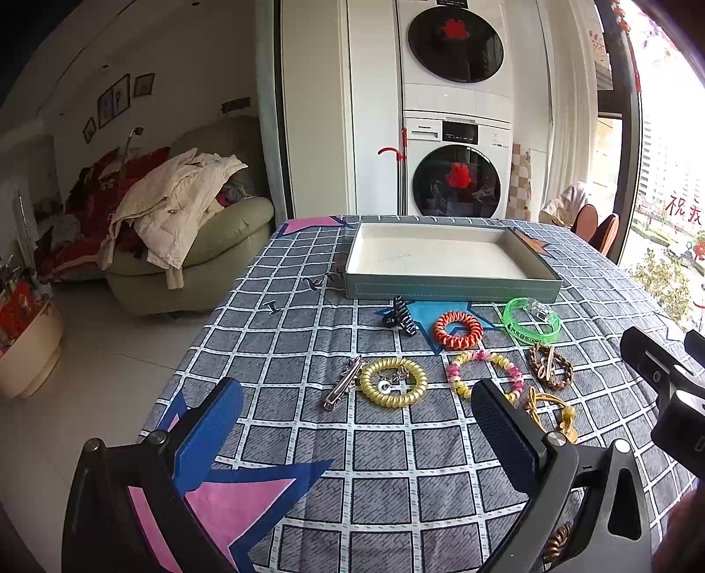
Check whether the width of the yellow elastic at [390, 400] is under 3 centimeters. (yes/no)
No
